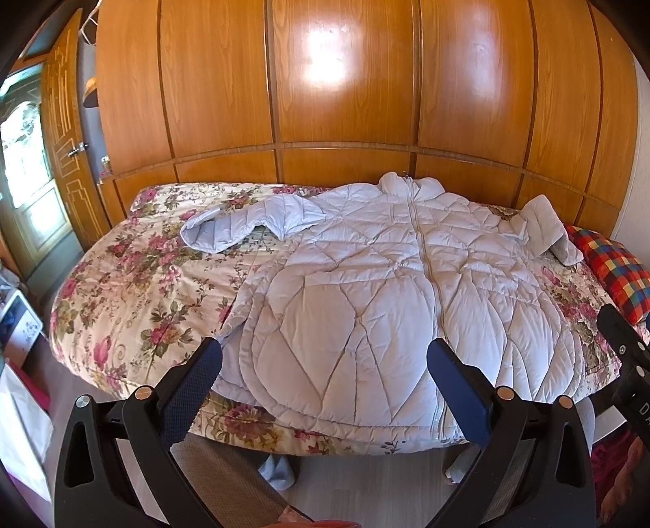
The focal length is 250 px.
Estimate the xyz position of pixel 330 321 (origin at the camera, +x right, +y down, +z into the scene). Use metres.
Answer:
(0.012, 0.060, 0.291)

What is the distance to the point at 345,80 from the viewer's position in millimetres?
521

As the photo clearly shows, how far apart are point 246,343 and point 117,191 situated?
1.05 metres

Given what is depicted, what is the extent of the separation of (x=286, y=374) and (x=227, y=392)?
75mm

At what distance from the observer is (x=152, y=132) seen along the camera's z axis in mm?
636

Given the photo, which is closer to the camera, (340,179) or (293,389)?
(293,389)

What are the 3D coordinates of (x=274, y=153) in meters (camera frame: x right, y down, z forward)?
(-0.140, -0.348, 0.681)

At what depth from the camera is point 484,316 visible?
27.1 centimetres

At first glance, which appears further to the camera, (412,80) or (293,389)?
(412,80)

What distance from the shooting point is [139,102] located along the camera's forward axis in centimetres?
55.5

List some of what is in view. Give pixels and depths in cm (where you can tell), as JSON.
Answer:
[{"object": "wooden panel wall", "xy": [345, 81], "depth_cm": 52.4}, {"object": "grey sock", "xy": [276, 471]}, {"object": "floral cover", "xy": [122, 284], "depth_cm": 40.6}, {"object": "pale grey quilted puffer jacket", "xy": [366, 293], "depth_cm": 32.2}, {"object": "door", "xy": [61, 142]}]

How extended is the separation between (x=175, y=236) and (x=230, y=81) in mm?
472

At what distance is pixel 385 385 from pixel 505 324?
0.18 m

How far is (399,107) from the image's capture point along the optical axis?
55.1 cm

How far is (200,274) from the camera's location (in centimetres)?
42.8

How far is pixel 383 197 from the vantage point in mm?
589

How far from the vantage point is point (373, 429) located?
0.22 meters

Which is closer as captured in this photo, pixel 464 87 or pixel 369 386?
pixel 369 386
